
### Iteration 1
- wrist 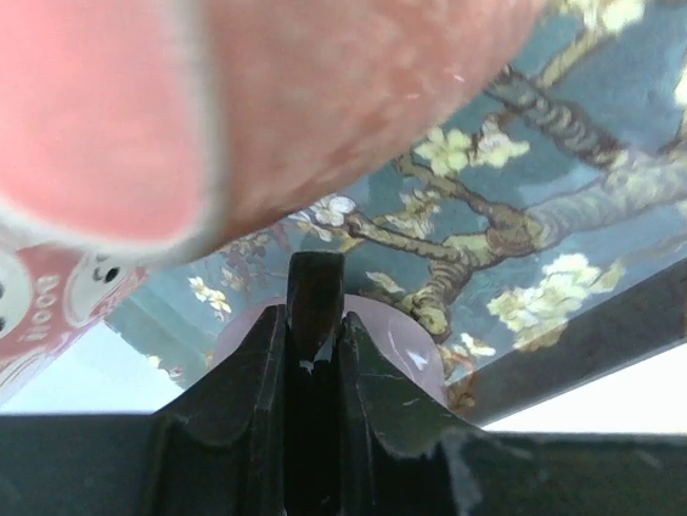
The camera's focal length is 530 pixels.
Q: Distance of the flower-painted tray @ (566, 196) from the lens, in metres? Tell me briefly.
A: Estimated at 0.142 m.

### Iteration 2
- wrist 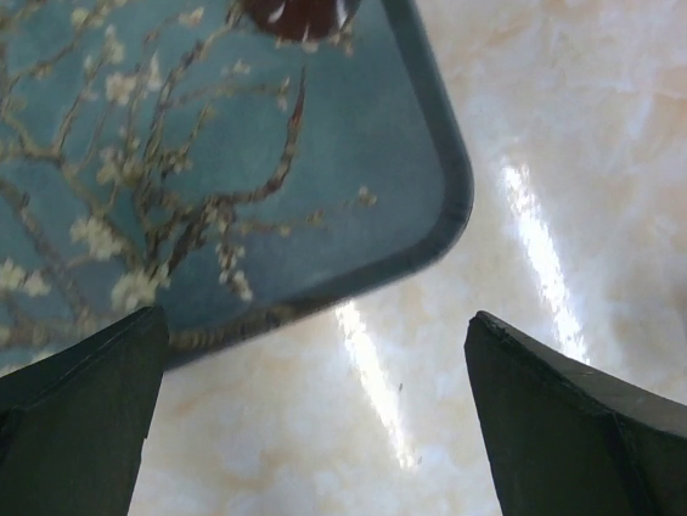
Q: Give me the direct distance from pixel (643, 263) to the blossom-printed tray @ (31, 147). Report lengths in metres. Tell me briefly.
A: ~0.336 m

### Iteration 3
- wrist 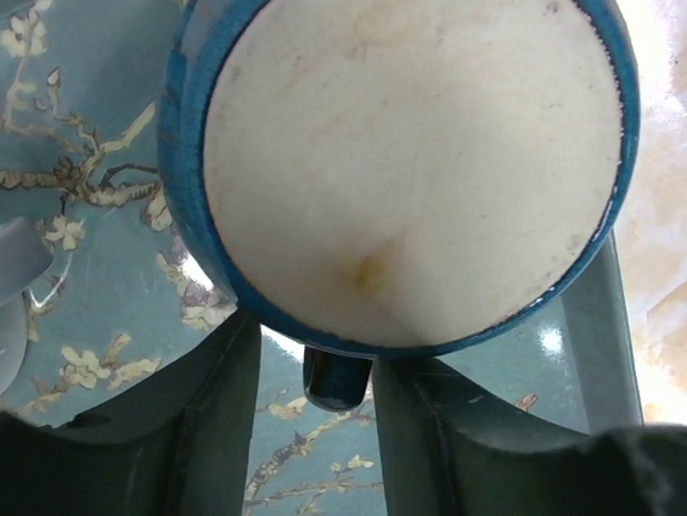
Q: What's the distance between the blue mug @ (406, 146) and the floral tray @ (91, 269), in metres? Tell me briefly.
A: Somewhere around 0.110 m.
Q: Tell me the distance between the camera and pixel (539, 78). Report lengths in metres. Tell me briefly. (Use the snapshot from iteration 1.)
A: Looks like 0.127 m.
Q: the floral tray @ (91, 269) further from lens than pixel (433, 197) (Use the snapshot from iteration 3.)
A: yes
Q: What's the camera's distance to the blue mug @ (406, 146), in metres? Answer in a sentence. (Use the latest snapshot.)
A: I'd say 0.078 m.
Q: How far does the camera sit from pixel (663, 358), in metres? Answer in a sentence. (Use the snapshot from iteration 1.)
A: I'd estimate 0.165 m.
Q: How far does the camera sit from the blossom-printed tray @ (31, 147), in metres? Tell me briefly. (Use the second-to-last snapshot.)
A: Approximately 0.257 m.
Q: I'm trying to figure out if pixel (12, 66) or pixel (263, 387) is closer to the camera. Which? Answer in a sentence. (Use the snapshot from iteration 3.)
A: The closer one is pixel (12, 66).
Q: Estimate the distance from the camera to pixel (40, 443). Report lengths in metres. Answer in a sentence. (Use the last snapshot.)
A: Its depth is about 0.036 m.
